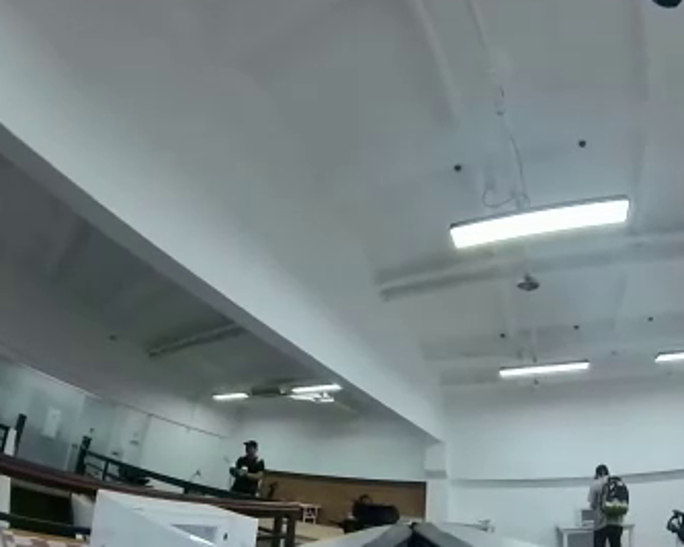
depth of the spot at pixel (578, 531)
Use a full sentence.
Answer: Measured from the camera, the spot at pixel (578, 531) is 7.2 ft away.
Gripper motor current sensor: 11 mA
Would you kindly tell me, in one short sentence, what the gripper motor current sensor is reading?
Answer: The gripper motor current sensor reads 11 mA.
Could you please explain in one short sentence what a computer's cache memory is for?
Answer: Cache memory keeps frequently used data close to the processor so it can be reached quickly.
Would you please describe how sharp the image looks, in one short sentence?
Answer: The image looks rather soft and grainy, with little fine detail.
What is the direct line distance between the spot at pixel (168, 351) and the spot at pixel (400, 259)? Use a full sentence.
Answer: The vector from the spot at pixel (168, 351) to the spot at pixel (400, 259) has a length of 15.6 ft.
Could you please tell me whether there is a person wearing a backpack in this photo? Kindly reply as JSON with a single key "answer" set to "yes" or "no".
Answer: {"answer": "yes"}
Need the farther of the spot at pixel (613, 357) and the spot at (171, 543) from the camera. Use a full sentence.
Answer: Between the spot at pixel (613, 357) and the spot at (171, 543), the object deeper in the scene is the spot at pixel (613, 357).
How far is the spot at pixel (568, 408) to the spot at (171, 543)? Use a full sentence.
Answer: As the crow flies, the spot at pixel (568, 408) to the spot at (171, 543) is 18.0 ft.
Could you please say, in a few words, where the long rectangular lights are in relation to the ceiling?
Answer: Under the ceiling
